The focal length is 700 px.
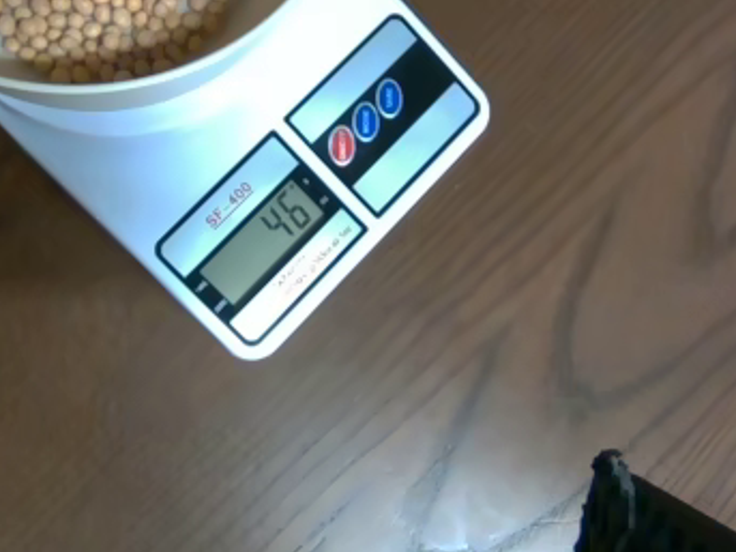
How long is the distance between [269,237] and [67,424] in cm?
10.8

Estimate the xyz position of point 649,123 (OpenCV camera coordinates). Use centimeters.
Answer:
(12.7, -7.0, 33.7)

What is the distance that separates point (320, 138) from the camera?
28.0cm

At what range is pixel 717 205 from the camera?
0.341m

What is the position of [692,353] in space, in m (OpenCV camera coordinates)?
(0.141, 0.034, 0.329)

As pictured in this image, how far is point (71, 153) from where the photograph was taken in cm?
25.2

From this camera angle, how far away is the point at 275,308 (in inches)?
10.68

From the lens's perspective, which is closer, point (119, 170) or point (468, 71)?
point (119, 170)

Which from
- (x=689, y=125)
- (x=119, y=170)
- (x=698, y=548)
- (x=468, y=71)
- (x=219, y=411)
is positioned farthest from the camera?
(x=689, y=125)

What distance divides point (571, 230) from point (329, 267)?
0.375 ft

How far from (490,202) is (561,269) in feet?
0.139

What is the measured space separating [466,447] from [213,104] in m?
0.174

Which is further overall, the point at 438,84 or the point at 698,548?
the point at 438,84

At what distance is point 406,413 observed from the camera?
295mm

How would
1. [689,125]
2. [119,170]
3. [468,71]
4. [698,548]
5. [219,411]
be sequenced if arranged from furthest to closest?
[689,125], [468,71], [219,411], [119,170], [698,548]

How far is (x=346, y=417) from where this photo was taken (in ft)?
0.947

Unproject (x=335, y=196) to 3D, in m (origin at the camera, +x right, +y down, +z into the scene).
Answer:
(-0.014, -0.032, 0.281)

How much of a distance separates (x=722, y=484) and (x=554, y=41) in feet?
0.685

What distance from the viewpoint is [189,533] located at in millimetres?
269

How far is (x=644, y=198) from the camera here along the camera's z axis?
0.332m

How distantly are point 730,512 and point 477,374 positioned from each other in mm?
127

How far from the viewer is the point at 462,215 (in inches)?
12.23

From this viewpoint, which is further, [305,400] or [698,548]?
[305,400]
